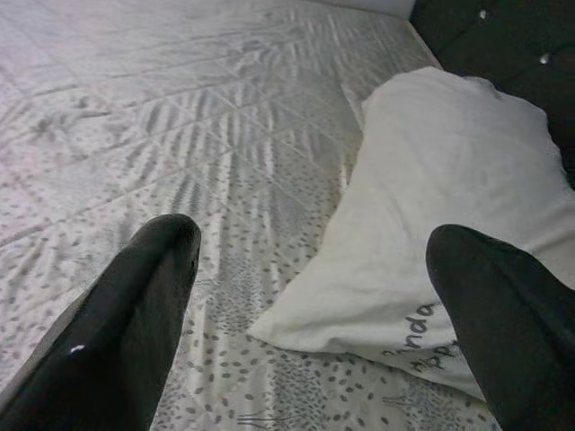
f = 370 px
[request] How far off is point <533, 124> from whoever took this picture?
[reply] It's about 57.6 cm away.
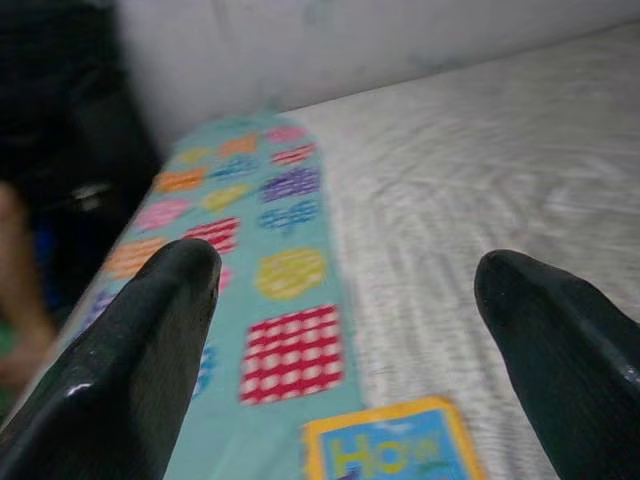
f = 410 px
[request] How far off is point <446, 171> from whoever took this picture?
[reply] It's about 83.2 cm away.
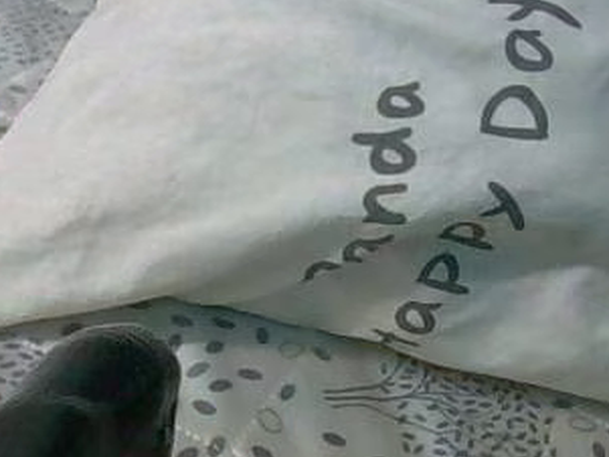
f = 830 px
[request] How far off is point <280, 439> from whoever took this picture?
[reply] It's about 29.3 cm away.
